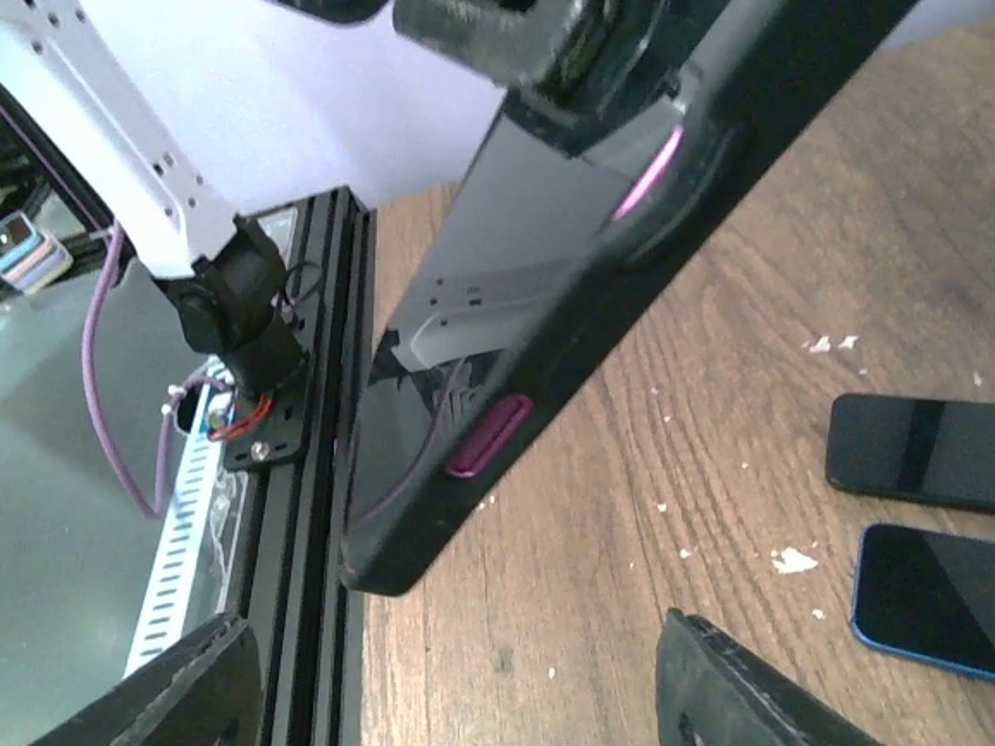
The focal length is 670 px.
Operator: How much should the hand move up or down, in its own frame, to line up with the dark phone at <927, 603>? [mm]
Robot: 152 mm down.
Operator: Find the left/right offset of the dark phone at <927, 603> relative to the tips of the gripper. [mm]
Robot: 232 mm right.
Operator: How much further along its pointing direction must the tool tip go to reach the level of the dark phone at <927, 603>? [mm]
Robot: 188 mm.
